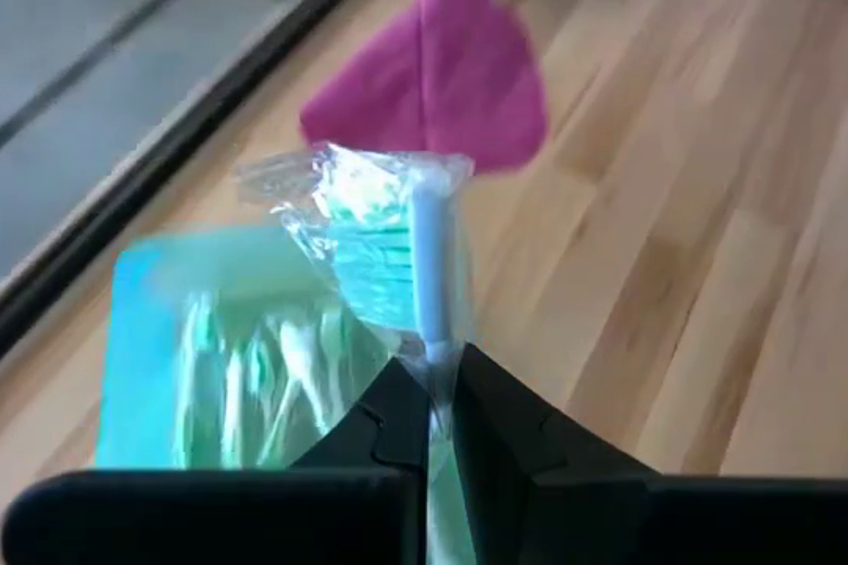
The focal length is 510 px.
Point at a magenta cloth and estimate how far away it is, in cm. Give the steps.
Location: (438, 93)
Endpoints: (350, 61), (542, 97)
Apparent size = √((542 − 350)² + (97 − 61)²) = 195 px
Actual size ≈ 15.4 cm
Distance from the camera = focal length × actual size / apparent size = 510 × 15.4 / 195 = 40.3 cm
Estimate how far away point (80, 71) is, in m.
1.693
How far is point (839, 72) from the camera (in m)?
0.403
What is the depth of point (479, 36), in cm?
41.7
